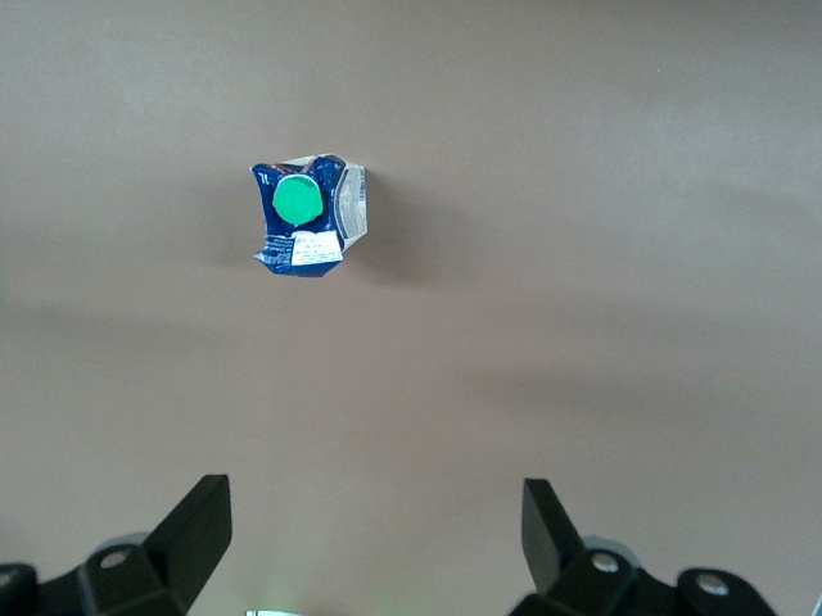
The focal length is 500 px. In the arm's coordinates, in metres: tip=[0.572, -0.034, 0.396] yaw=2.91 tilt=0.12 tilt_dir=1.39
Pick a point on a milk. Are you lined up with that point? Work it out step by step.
Milk: pixel (307, 216)
Going straight down, the gripper lands at: (398, 282)
Error right in the image ≈ -0.058 m
Error up in the image ≈ 0.081 m
Image right, in the arm's axes = (cos(yaw), sin(yaw)) = (cos(2.91), sin(2.91)) = (-0.973, 0.230)
Image up, in the arm's axes = (-sin(yaw), cos(yaw)) = (-0.230, -0.973)
Move = error right × image right + error up × image up = -0.058 × (-0.973, 0.230) + 0.081 × (-0.230, -0.973) = (0.038, -0.092) m
New position = tip + move = (0.572, -0.034) + (0.038, -0.092) = (0.610, -0.126) m
Distance to move = √(0.038² + (-0.092)²) = 0.100 m
Lined up (within 0.02 m)? 0.100 ≥ 0.02, so no
